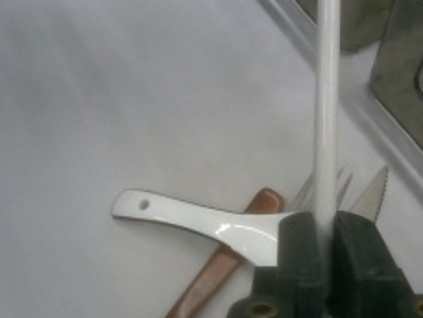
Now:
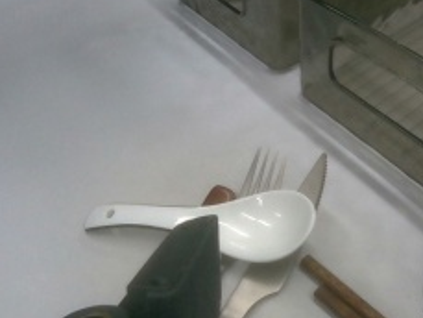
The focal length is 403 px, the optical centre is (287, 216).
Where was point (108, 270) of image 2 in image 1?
[135, 268]
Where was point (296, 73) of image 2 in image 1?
[366, 59]
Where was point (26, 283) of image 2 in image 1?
[43, 269]
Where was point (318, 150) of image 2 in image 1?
[379, 161]
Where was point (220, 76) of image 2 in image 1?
[277, 45]
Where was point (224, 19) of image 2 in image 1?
out of view
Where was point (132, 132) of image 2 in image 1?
[170, 99]
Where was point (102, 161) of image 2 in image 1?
[134, 131]
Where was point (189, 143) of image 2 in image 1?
[235, 125]
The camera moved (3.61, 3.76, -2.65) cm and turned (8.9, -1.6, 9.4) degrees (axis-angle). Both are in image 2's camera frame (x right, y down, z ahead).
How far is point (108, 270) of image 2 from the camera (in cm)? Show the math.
In image 1: (135, 268)
Lens distortion: small
Corrected for the turn = (135, 268) rotated by (-8.9, 1.6, -9.4) degrees = (158, 357)
Shift in y = 357 - 270 = 87 px
Pixels from centre = 357 - 216 = 141 px
Depth = (focal length * move down - pixels from centre * move ahead) / shift = (403 * 3.76 - 141 * (-2.65)) / 87 = (1515.28 - (-373.65)) / 87 = 1888.93 / 87 = 21.7 cm
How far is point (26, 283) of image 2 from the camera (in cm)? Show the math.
In image 1: (43, 269)
Lens distortion: small
Corrected for the turn = (43, 269) rotated by (-8.9, 1.6, -9.4) degrees = (66, 373)
Shift in y = 373 - 283 = 90 px
Pixels from centre = 373 - 216 = 157 px
Depth = (focal length * move down - pixels from centre * move ahead) / shift = (403 * 3.76 - 157 * (-2.65)) / 90 = (1515.28 - (-416.05)) / 90 = 1931.33 / 90 = 21.5 cm
